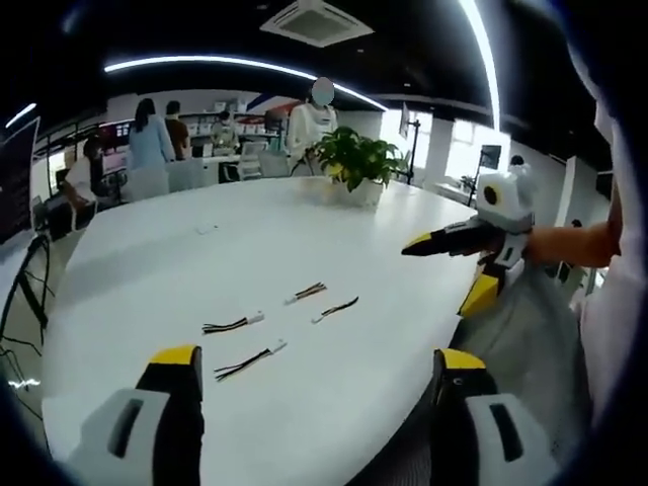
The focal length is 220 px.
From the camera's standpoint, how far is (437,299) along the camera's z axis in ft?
1.21

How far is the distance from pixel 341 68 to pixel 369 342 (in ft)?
18.25

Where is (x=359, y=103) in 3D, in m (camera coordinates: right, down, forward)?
(1.077, -4.310, 5.139)

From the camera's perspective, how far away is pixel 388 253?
519mm

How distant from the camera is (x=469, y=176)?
3.47 meters

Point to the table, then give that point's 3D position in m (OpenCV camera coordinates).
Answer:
(334, 233), at (0.031, -0.048, 0.591)

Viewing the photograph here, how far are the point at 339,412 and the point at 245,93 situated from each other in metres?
6.68

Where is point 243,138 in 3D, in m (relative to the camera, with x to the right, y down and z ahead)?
(-2.188, -3.081, 4.994)

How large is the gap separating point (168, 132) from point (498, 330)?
2.91m

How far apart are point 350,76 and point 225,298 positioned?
5.83 metres

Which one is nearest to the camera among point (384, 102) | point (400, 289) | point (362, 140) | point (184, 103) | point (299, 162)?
point (400, 289)

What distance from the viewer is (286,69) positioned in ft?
11.69

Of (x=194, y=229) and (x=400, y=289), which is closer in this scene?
(x=400, y=289)

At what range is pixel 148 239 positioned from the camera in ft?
1.44

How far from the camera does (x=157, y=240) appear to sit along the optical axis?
441 millimetres

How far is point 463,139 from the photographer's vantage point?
151.09 inches

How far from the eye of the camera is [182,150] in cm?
201.0
